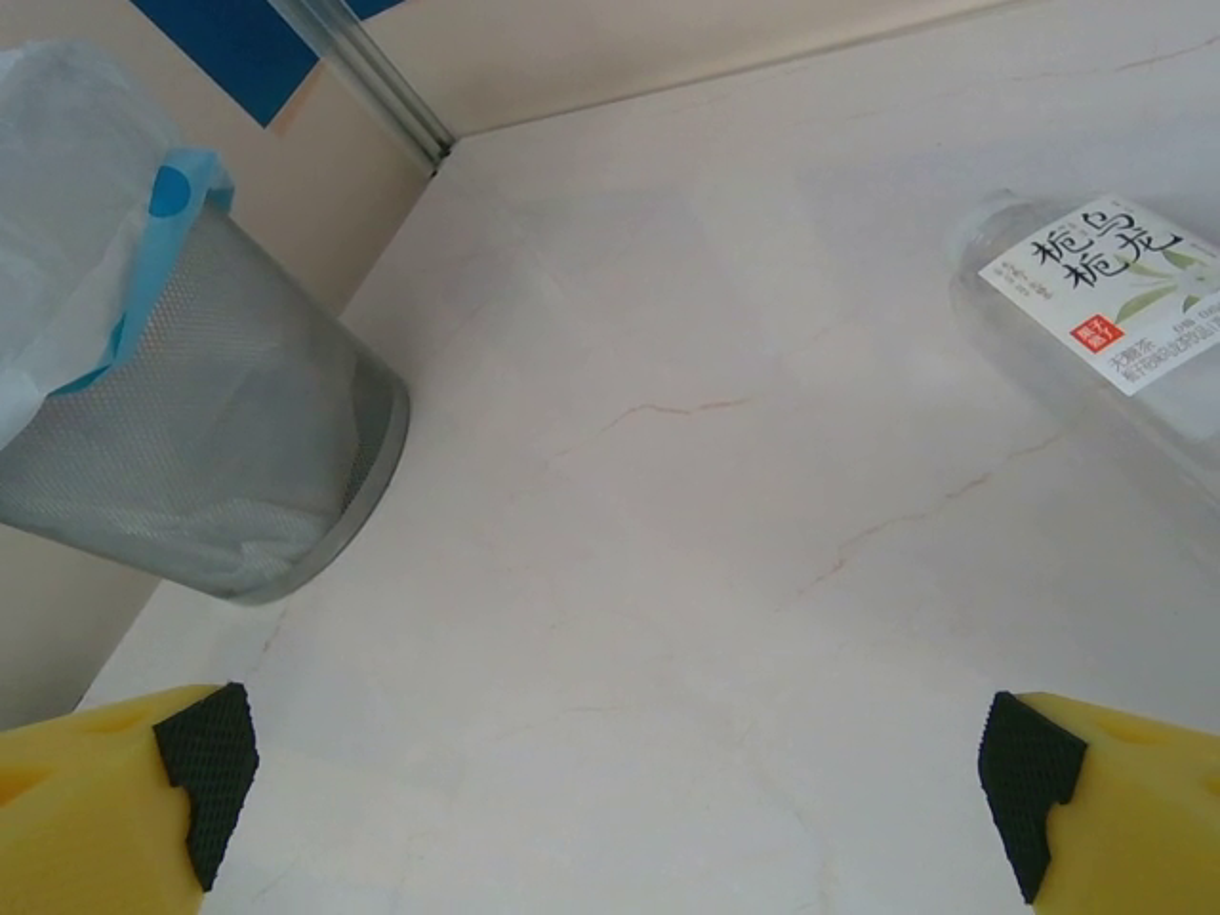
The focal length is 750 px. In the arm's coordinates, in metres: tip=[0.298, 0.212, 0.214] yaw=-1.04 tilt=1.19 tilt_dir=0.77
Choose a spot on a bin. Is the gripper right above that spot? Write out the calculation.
Bin: pixel (212, 479)
Going straight down, the gripper lands at: (947, 907)
Error right in the picture: about -0.335 m
Error up in the picture: about 0.224 m
Picture right, in the arm's axes = (cos(yaw), sin(yaw)) = (cos(-1.04), sin(-1.04)) = (0.506, -0.862)
Picture up, in the arm's axes = (-sin(yaw), cos(yaw)) = (0.862, 0.506)
Move = error right * picture right + error up * picture up = -0.335 * (0.506, -0.862) + 0.224 * (0.862, 0.506) = (0.024, 0.402) m
New position = tip + move = (0.298, 0.212) + (0.024, 0.402) = (0.322, 0.614) m
Distance to move = sqrt(0.024^2 + 0.402^2) = 0.403 m
Lined up (within 0.02 m)? 0.403 >= 0.02, so no
